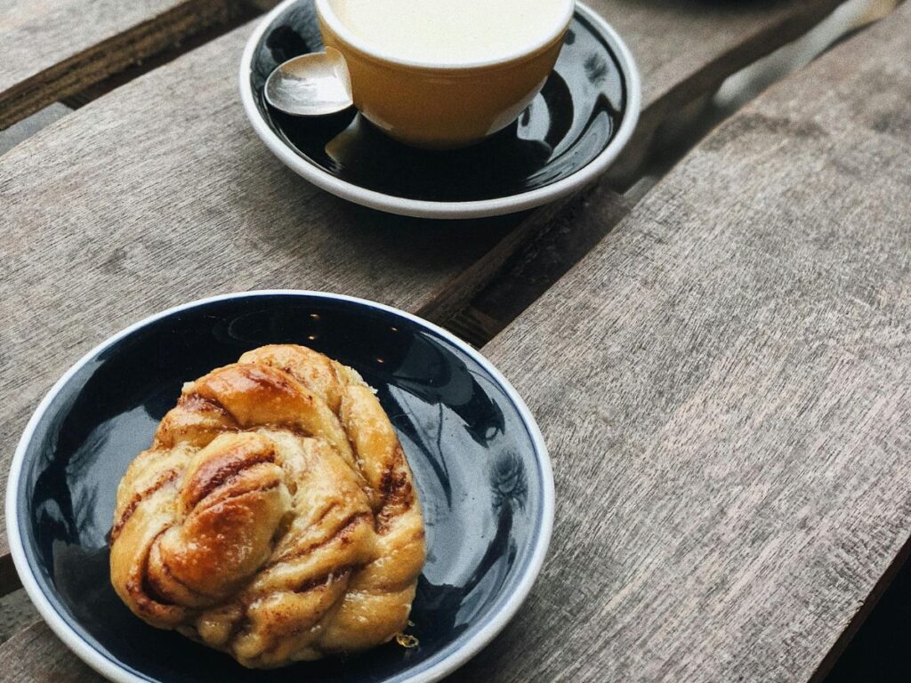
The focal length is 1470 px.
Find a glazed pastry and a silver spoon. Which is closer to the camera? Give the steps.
Glazed pastry: at (271, 515), depth ≈ 41.3 cm
Silver spoon: at (310, 84), depth ≈ 58.0 cm
Comparison: 41.3 < 58.0
Answer: glazed pastry
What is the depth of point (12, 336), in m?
0.506
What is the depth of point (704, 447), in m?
0.498
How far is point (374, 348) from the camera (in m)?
0.490
